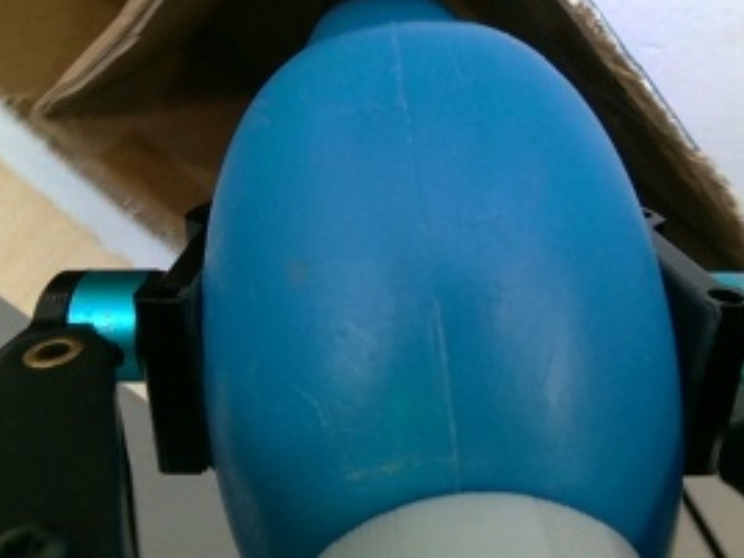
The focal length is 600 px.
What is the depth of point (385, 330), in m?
0.069
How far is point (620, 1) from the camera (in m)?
0.266
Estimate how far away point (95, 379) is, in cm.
6.7
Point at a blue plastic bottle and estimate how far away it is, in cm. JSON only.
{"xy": [441, 343], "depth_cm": 6.8}
